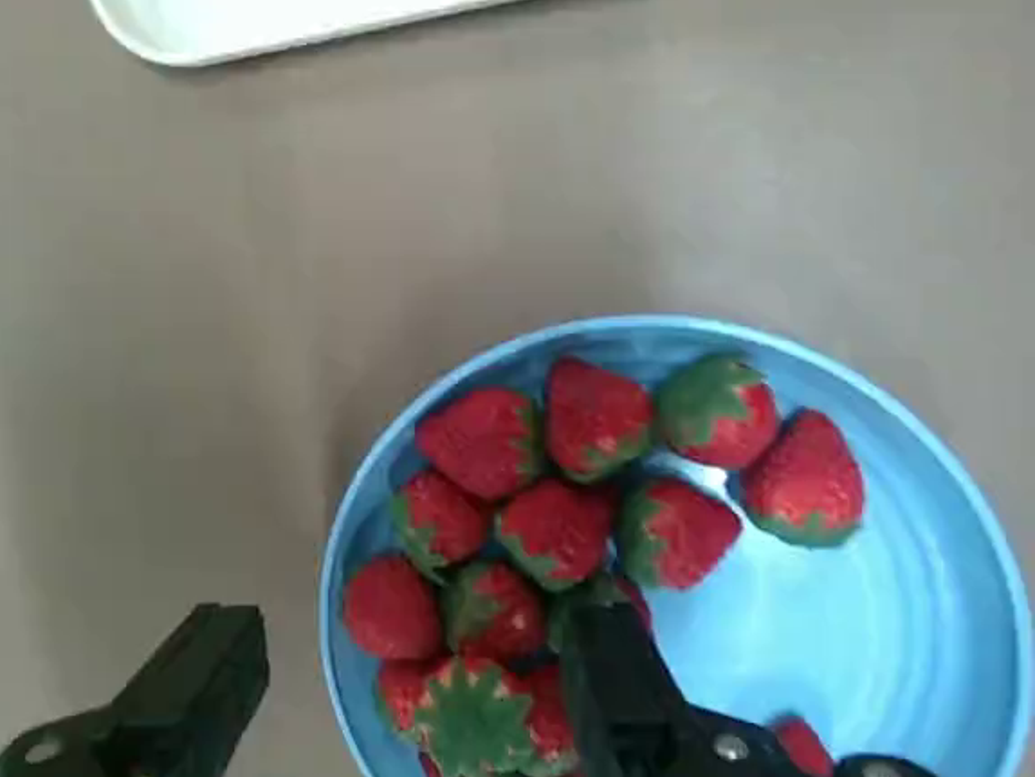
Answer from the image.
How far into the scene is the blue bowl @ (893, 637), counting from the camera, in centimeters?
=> Roughly 20.4 centimeters.
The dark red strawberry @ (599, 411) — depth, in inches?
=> Roughly 7.4 inches.
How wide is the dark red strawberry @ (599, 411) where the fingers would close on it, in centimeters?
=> I'd say 2.8 centimeters.
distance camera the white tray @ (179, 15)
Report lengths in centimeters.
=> Somewhere near 22.9 centimeters.
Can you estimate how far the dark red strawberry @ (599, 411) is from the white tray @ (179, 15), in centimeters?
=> I get 19.0 centimeters.
